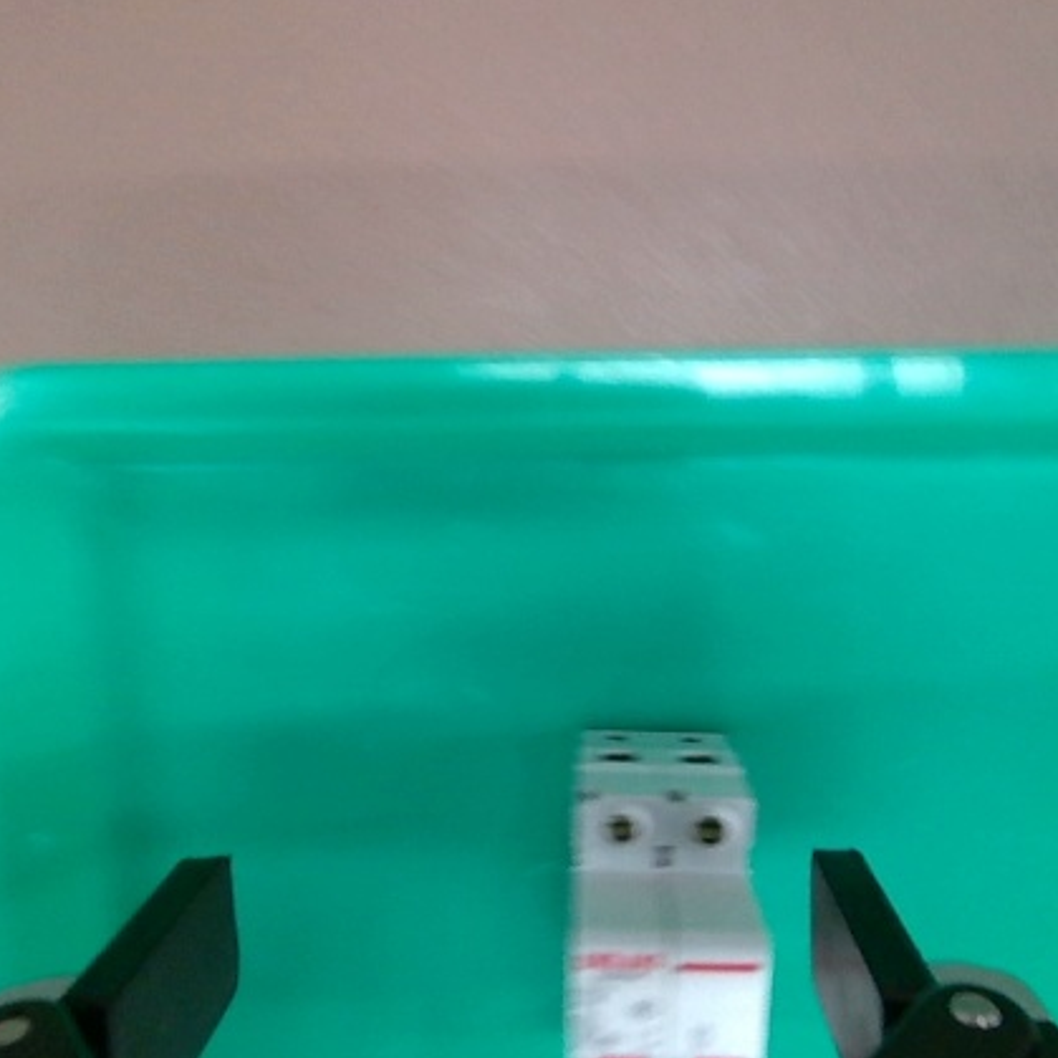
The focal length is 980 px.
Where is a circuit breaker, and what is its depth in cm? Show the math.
Pixel: (662, 940)
Edges: (571, 922), (761, 922)
Size in the image = 761 - 571 = 190 px
Real size: about 3.6 cm
Distance from the camera = focal length * real size / size in the image = 980 * 3.6 / 190 = 18.6 cm
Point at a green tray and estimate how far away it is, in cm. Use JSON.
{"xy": [281, 665], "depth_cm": 23.7}
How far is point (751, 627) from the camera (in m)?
0.24
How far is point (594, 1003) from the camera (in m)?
0.18
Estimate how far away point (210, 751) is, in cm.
24.0
